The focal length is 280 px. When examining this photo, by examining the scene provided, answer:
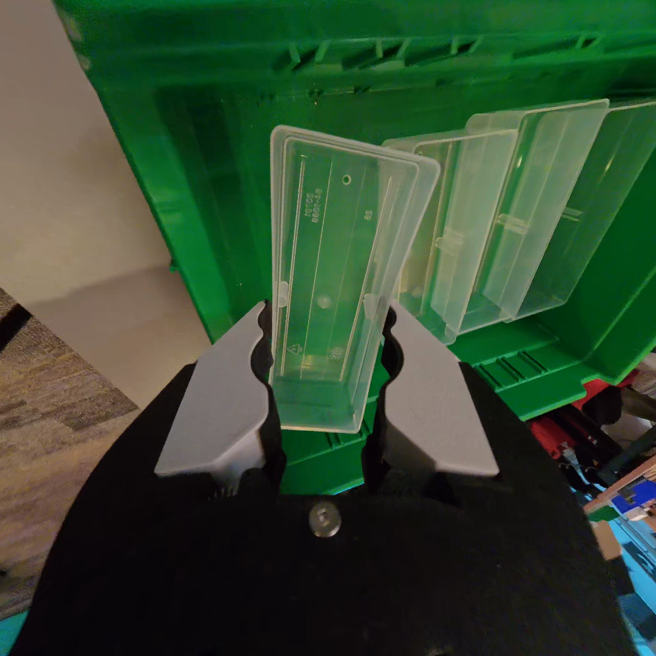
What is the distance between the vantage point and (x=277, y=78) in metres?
0.093

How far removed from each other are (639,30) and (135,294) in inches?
9.47

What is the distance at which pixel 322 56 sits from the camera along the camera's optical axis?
0.244 ft

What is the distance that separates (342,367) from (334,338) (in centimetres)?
2.0

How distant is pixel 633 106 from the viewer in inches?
5.61

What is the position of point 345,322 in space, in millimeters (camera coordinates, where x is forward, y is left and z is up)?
(147, -10, 3)

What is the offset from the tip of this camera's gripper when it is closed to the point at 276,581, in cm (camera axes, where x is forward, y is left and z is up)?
(-11.0, 0.8, -5.4)

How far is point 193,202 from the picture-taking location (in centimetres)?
10.5

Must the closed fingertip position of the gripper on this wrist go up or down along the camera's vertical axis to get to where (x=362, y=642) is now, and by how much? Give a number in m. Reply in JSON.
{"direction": "down", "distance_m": 0.057}

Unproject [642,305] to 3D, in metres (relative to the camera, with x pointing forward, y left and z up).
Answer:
(0.196, -0.224, 0.016)

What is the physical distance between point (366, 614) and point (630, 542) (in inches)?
288.08

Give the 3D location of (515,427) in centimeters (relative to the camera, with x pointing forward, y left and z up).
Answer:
(7.1, -4.8, -2.6)

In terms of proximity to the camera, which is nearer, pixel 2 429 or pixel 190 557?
pixel 190 557

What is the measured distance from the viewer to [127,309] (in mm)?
168

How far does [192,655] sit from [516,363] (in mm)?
273

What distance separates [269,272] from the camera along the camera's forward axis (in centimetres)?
18.1

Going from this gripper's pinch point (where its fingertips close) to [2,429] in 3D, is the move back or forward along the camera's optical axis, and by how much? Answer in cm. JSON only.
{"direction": "forward", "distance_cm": 80.5}

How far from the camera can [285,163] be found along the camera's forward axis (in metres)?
0.105

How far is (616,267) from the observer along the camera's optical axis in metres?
0.202

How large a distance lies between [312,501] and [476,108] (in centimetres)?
21.2

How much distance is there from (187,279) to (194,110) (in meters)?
0.076

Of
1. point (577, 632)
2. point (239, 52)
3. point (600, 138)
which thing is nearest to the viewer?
point (577, 632)

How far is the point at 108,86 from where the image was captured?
0.078 meters

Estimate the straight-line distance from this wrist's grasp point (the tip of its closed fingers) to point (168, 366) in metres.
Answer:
0.135

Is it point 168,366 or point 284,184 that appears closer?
point 284,184

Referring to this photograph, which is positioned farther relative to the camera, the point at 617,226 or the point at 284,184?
the point at 617,226

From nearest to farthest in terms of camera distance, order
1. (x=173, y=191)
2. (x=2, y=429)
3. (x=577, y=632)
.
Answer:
1. (x=577, y=632)
2. (x=173, y=191)
3. (x=2, y=429)
